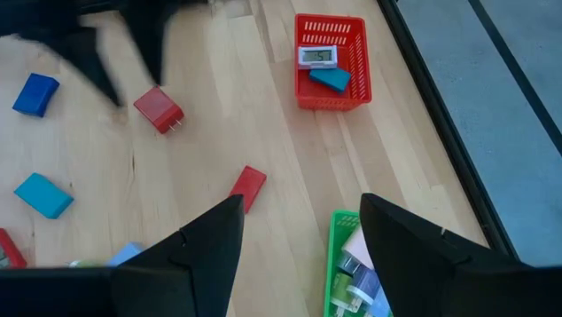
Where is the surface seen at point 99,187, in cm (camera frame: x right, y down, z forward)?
(-26.0, 4.2, 40.9)

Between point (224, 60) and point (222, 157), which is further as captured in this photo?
point (224, 60)

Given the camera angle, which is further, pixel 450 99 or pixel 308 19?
pixel 450 99

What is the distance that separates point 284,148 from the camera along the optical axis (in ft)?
1.476

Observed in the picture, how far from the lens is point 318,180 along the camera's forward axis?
43.9 cm

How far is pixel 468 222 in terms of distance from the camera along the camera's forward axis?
438 millimetres

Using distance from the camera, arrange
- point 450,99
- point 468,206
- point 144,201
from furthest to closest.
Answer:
point 450,99 → point 468,206 → point 144,201

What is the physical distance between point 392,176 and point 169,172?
0.339 metres

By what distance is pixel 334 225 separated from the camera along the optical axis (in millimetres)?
391

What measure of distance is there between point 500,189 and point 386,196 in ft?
4.322

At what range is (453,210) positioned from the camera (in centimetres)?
44.2

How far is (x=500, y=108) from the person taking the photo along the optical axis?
5.016ft

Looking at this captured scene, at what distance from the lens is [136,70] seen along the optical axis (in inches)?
18.43

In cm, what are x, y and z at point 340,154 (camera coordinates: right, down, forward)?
(9.4, -0.7, 45.4)

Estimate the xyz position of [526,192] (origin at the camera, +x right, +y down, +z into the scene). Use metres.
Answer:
(1.195, 0.164, 1.399)

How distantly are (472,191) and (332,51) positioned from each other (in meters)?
0.311

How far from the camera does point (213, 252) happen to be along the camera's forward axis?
0.231 ft

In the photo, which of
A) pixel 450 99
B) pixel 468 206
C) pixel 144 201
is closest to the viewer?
pixel 144 201

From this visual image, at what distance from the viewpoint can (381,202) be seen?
0.314ft

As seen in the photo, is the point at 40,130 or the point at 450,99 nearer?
the point at 40,130

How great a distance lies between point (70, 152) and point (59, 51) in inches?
10.56

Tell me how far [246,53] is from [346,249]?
0.351 meters

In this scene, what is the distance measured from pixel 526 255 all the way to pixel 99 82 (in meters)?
1.741
